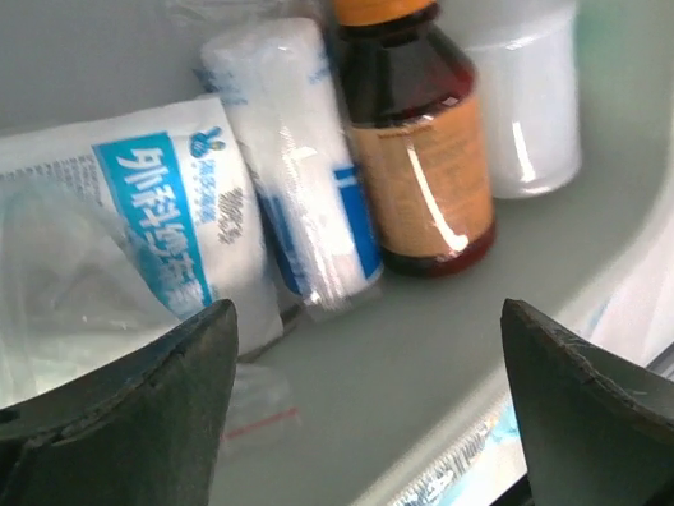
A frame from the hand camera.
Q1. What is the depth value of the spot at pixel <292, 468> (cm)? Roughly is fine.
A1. 16

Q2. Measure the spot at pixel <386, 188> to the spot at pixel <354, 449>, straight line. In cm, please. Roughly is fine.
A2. 8

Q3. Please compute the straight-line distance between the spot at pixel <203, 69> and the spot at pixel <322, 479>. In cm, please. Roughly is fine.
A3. 12

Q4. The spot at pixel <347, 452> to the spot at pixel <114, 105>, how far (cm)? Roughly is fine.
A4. 11

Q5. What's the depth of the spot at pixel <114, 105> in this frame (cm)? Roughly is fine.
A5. 14

